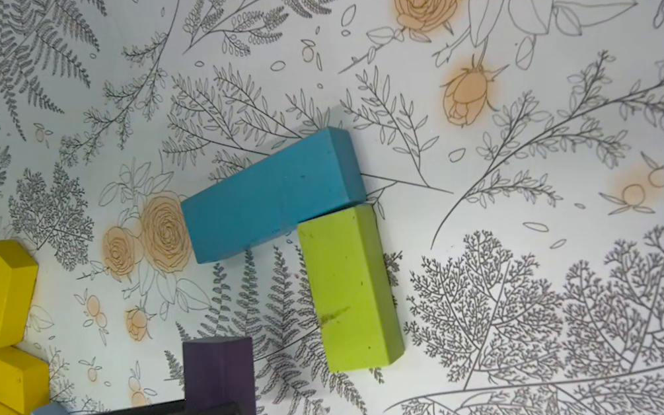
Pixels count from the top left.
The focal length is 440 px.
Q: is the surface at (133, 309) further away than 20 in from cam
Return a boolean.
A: false
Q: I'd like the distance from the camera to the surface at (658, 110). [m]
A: 0.127 m
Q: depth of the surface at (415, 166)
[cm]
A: 17.5 cm
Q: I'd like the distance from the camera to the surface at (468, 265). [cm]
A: 16.4 cm
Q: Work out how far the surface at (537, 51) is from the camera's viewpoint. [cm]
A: 14.8 cm
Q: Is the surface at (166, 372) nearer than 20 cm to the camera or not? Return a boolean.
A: false
